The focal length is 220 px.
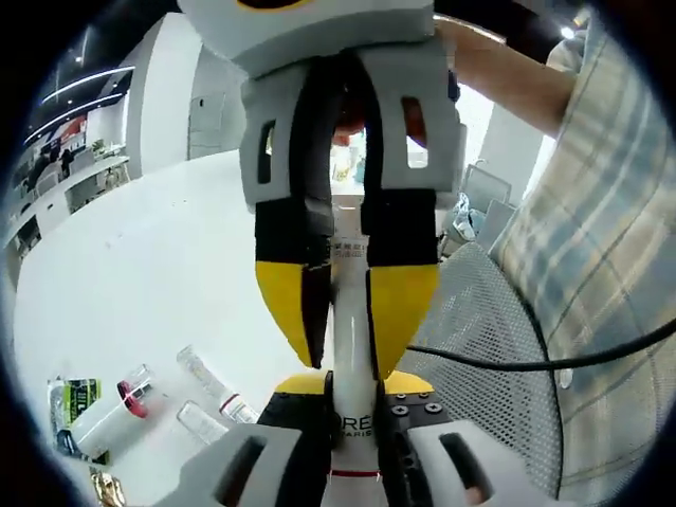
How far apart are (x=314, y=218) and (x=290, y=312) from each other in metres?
0.036

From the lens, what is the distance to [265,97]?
74mm

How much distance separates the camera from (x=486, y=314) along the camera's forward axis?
0.169 m

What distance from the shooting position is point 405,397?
7.1cm

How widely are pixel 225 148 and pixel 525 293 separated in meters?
3.332

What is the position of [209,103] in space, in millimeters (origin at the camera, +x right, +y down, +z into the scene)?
(-1827, -2149, 2235)

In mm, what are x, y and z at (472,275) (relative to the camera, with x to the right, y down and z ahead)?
(147, 23, 213)

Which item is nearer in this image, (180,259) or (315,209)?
(315,209)

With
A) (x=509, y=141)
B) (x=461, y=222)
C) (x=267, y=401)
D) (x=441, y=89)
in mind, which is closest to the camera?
(x=441, y=89)

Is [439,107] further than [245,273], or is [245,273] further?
[245,273]

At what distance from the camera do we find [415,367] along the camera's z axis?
0.669 ft

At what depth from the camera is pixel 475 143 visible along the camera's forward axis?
1.806m

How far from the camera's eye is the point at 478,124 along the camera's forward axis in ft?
5.567

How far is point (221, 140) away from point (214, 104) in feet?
1.951

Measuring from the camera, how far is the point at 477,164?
1.904 meters

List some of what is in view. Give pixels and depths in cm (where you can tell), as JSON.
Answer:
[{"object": "white bench", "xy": [159, 275], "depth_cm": 29.1}, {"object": "black cable", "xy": [529, 366]}]

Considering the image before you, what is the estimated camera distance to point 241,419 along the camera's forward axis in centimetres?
14.6

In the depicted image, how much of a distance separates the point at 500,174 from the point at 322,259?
2654 mm
